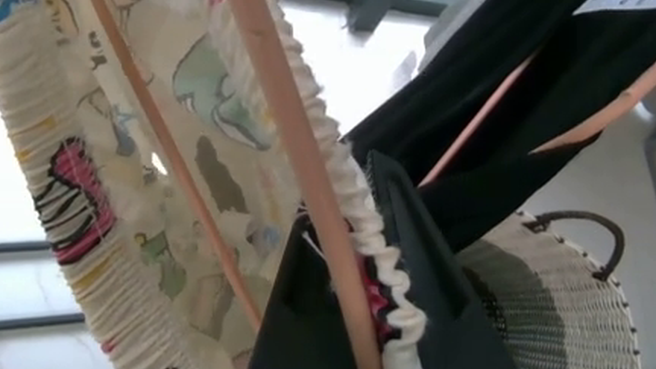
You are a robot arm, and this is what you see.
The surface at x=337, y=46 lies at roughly 1.27 meters from the camera.
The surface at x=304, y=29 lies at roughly 1.25 meters from the camera.
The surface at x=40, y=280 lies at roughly 0.97 meters from the camera.
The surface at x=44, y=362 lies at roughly 0.94 meters from the camera.
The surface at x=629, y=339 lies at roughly 0.79 meters from the camera.
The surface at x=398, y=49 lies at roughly 1.32 meters from the camera.
